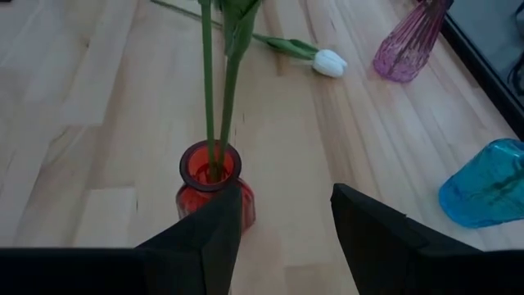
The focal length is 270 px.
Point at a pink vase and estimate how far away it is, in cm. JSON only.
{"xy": [403, 54], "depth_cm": 36.0}
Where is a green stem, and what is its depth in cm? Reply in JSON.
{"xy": [214, 172], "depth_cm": 16.5}
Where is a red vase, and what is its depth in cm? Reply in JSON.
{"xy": [199, 189], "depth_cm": 15.7}
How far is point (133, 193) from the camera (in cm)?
25.7
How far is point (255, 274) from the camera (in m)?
0.230
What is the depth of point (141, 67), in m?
0.346
